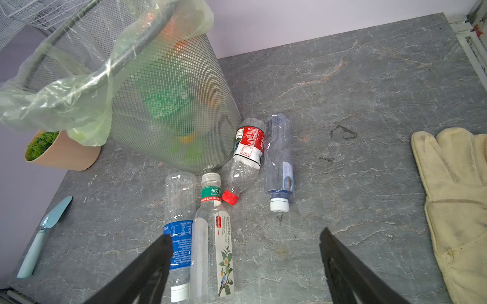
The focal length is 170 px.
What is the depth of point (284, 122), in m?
0.352
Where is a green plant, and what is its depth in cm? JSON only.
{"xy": [44, 140], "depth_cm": 48.3}
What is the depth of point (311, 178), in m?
0.334
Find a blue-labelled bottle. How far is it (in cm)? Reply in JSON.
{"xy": [278, 153], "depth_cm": 32.3}
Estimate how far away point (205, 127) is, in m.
0.303
